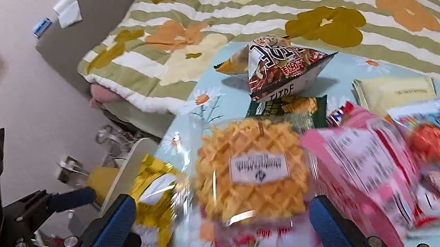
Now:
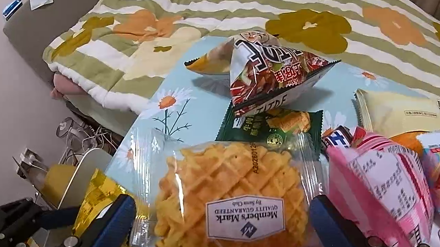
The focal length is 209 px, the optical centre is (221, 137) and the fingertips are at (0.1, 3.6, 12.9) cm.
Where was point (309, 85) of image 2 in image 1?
[313, 74]
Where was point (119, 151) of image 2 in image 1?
[164, 141]
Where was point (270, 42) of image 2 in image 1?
[278, 44]
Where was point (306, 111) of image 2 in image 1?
[314, 97]
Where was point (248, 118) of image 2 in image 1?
[266, 106]
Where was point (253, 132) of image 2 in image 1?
[271, 116]
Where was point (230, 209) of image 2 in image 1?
[246, 162]
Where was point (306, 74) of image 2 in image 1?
[307, 66]
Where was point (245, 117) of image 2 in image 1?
[263, 105]
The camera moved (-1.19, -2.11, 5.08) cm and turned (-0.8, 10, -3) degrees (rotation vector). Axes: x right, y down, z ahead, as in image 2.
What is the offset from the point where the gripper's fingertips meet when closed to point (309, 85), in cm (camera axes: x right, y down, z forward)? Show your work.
Match in image 1: (313, 74)
Lens distortion: too large to triangulate
Depth by eye ~ 17.0 cm
Right of the camera ~ 7.8 cm
Down from the camera ~ -4.7 cm
From the fingertips = (right, down, depth) - fingertips = (7.8, -4.7, 17.0) - (0.1, 3.6, 12.9) = (7.7, -8.3, 4.1) cm
Would closing now pinch that exact spot? no
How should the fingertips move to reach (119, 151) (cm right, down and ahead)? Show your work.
Match in image 1: (164, 141)
Lens distortion: too large to triangulate
Depth by eye ~ 22.4 cm
Right of the camera ~ -12.0 cm
Down from the camera ~ 1.6 cm
From the fingertips = (right, down, depth) - fingertips = (-12.0, 1.6, 22.4) - (0.1, 3.6, 12.9) = (-12.1, -2.0, 9.5) cm
Would closing now pinch that exact spot? no
